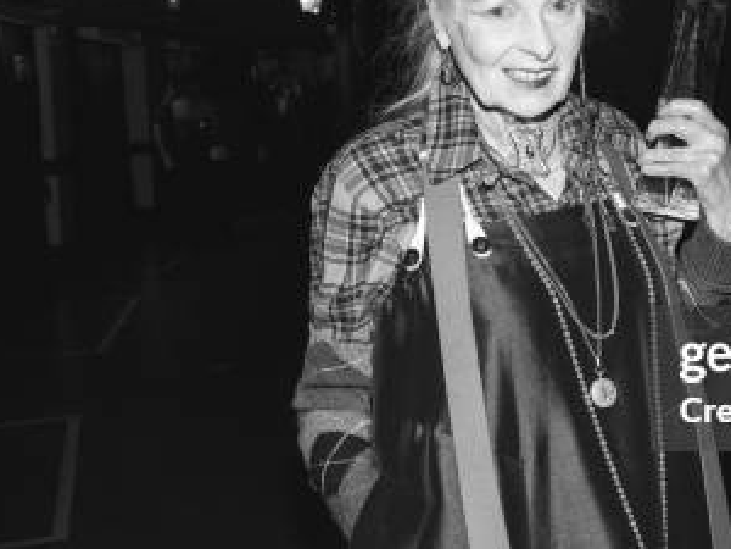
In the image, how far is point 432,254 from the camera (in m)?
1.24

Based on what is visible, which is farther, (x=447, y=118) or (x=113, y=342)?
(x=113, y=342)

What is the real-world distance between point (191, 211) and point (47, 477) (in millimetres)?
10405

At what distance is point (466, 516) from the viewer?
1.20 m

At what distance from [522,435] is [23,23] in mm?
10774

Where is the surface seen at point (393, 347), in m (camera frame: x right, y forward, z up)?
(0.03, 1.30, -0.09)

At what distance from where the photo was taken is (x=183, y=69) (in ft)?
60.3

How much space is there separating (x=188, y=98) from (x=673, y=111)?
16676 millimetres

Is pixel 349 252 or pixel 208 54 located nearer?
pixel 349 252

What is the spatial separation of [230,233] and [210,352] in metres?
8.06

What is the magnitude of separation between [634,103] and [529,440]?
2.05 m

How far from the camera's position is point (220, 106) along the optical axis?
1745 cm

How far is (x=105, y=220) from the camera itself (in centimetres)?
1491

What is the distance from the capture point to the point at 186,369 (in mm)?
7600

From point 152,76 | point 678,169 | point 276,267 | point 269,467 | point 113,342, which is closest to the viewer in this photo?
point 678,169

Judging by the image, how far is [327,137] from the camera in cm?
1753

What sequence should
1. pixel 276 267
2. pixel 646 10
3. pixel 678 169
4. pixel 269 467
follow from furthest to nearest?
pixel 276 267 > pixel 269 467 > pixel 646 10 > pixel 678 169

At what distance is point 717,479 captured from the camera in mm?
1294

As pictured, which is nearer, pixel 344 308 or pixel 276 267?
pixel 344 308

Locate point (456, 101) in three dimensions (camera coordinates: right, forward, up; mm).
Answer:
(116, 1364, 220)

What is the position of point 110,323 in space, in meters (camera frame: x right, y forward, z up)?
(-2.12, 9.59, -0.40)

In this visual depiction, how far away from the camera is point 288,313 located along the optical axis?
9.35 metres

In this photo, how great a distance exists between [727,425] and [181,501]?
10.1ft
